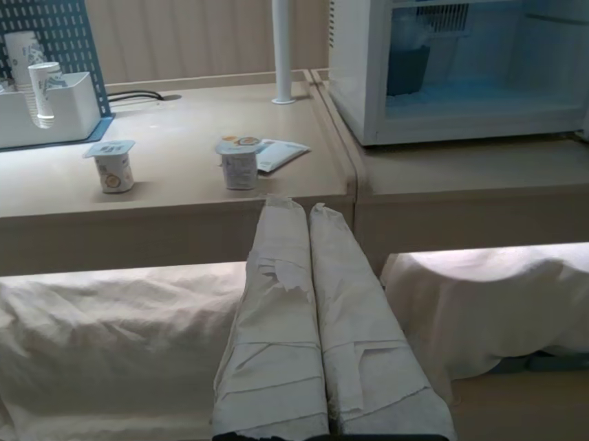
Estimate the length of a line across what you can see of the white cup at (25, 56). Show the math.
True size ≈ 6.2 cm
Opposite edges: (10, 60), (43, 53)
Apparent size = √((43 - 10)² + (60 - 53)²) = 34 px
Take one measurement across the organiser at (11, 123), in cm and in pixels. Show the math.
True size ≈ 9.7 cm
Opposite edges: (6, 92), (16, 146)
Apparent size = √((16 - 6)² + (146 - 92)²) = 55 px
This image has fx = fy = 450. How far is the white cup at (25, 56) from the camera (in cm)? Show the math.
Distance = focal length · true size / apparent size = 450 · 6.2 / 34 = 82.1 cm
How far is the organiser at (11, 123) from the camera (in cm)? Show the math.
Distance = focal length · true size / apparent size = 450 · 9.7 / 55 = 79.4 cm
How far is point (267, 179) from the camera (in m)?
0.657
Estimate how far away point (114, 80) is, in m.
1.184
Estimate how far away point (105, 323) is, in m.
0.900
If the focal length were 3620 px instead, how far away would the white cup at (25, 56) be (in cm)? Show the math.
Distance = focal length · true size / apparent size = 3620 · 6.2 / 34 = 660.1 cm
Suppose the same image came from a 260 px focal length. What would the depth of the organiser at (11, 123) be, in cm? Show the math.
Distance = focal length · true size / apparent size = 260 · 9.7 / 55 = 45.9 cm
